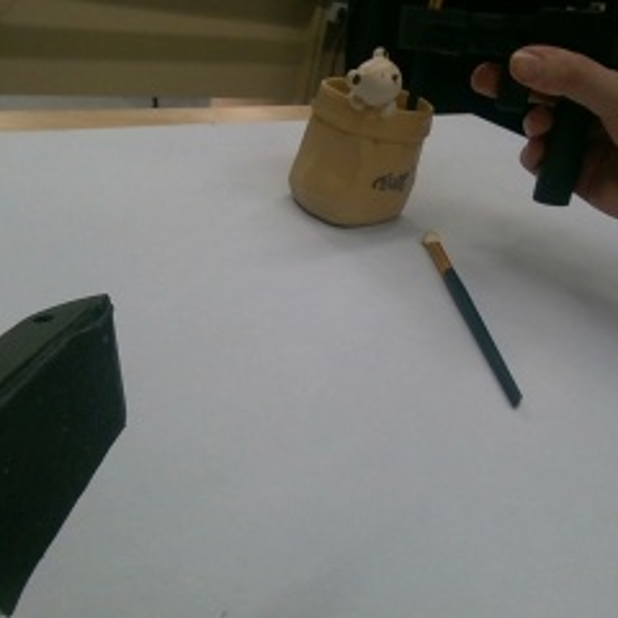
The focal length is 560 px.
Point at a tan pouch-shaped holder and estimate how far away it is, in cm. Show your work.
Location: (356, 160)
Edges: (337, 225), (372, 109)
Size in pixels = √((372 - 337)² + (225 - 109)²) = 121 px
True size ≈ 7.3 cm
Depth = focal length × true size / size in pixels = 560 × 7.3 / 121 = 33.8 cm
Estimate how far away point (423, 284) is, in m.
0.323
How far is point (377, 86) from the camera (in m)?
0.310
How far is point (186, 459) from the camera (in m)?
0.187
